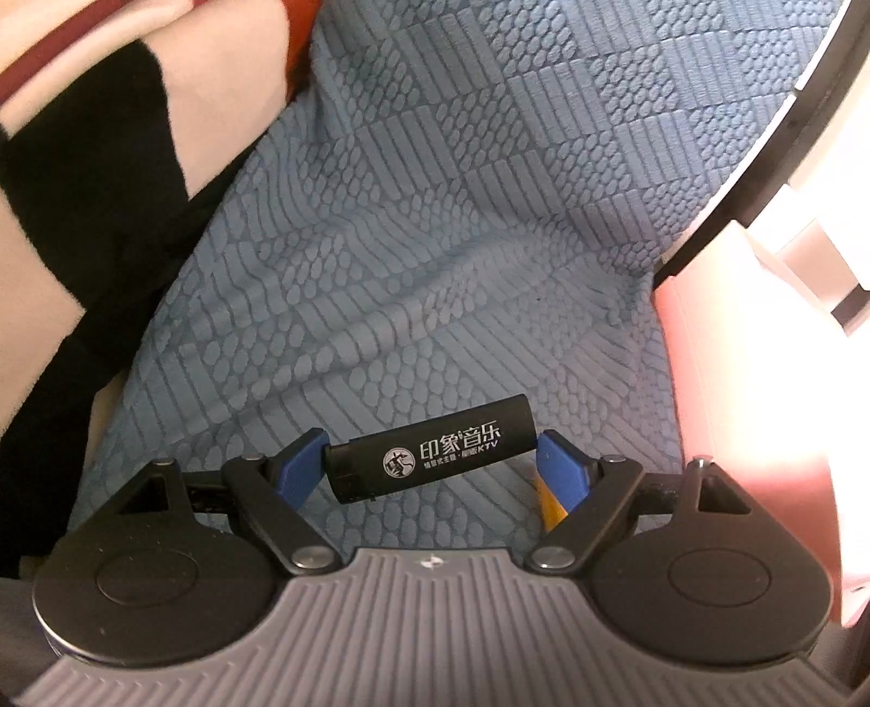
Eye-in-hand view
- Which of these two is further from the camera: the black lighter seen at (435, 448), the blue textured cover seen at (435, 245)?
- the blue textured cover
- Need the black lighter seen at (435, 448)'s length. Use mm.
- 71 mm
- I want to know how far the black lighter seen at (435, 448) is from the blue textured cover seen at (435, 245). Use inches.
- 6.6 in
